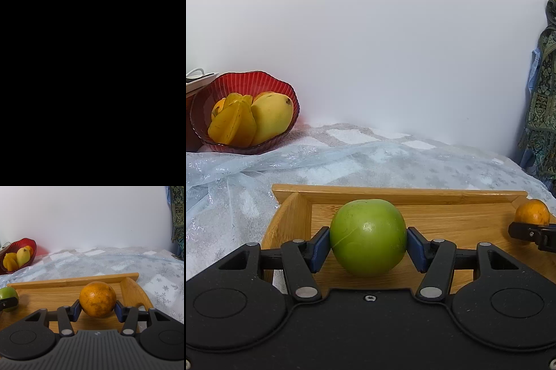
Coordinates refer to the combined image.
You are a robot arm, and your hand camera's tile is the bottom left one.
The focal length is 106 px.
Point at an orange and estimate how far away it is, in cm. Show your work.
Pixel: (98, 299)
Edge pixels: (90, 282), (106, 316)
Span in pixels = √((106 − 90)² + (316 − 282)²) = 38 px
Physical span ≈ 4.6 cm
Depth = focal length × physical span ÷ span in pixels = 106 × 4.6 ÷ 38 = 12.8 cm
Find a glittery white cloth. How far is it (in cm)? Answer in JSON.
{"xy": [163, 276], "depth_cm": 24.6}
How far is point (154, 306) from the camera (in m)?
0.174
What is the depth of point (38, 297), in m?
0.214
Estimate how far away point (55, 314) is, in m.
0.088
